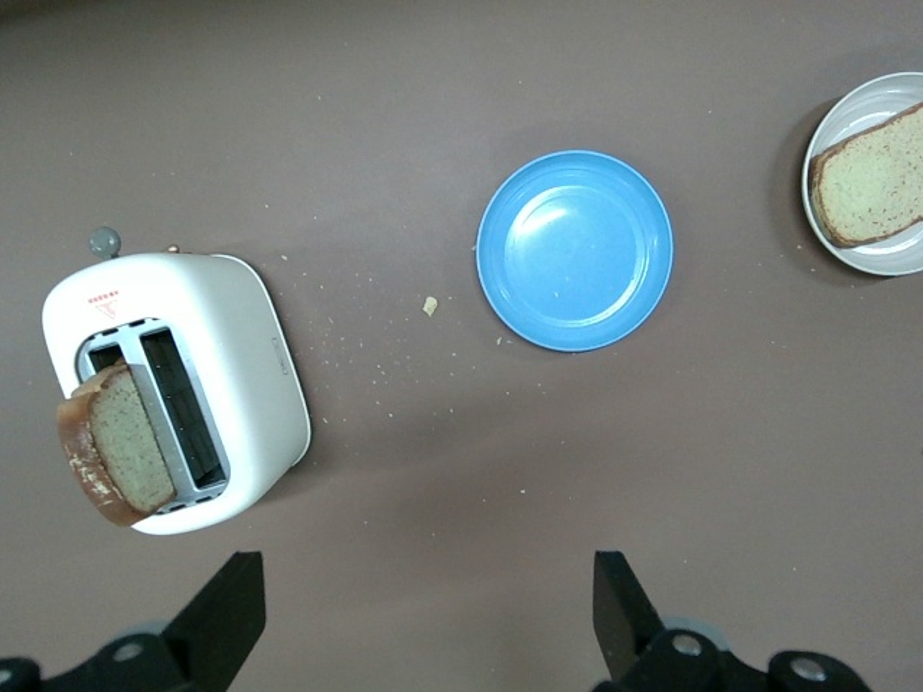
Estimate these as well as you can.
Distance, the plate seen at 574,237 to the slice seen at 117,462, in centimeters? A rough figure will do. 44
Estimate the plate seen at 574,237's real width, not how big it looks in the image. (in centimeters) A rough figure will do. 20
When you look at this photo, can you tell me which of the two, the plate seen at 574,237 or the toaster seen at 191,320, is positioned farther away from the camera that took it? plate
